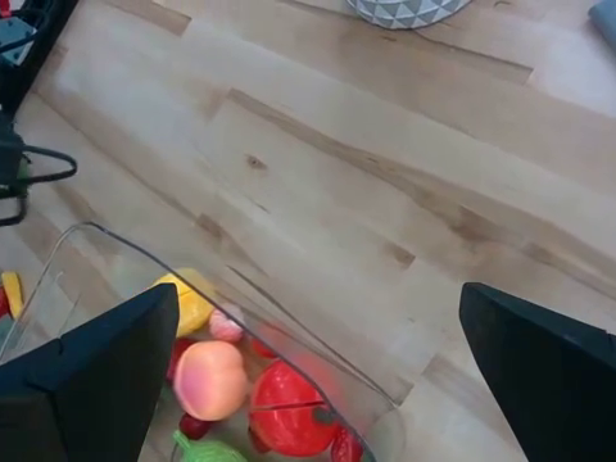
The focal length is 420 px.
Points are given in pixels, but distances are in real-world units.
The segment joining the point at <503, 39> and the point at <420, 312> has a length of 20 cm.
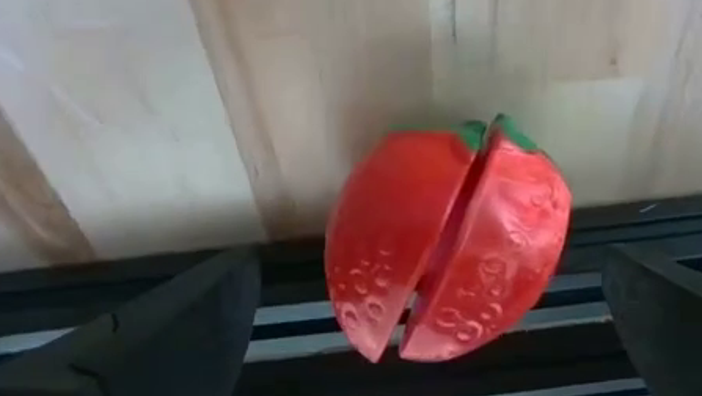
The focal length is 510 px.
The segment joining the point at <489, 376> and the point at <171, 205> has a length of 10 cm.
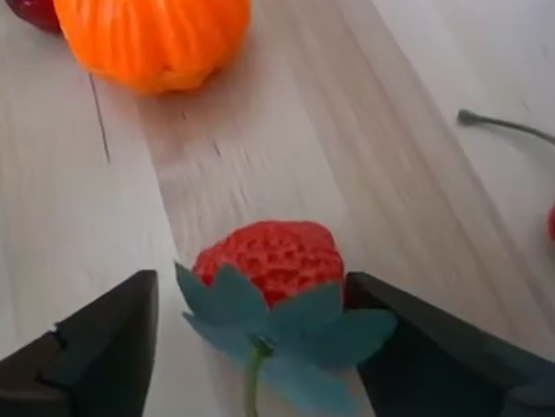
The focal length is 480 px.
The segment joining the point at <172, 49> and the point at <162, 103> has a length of 3 cm.
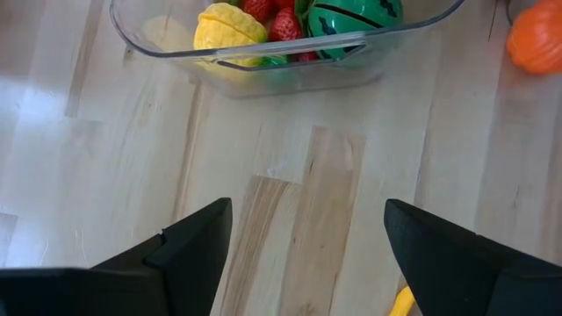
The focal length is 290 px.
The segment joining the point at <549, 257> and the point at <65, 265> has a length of 39 cm.
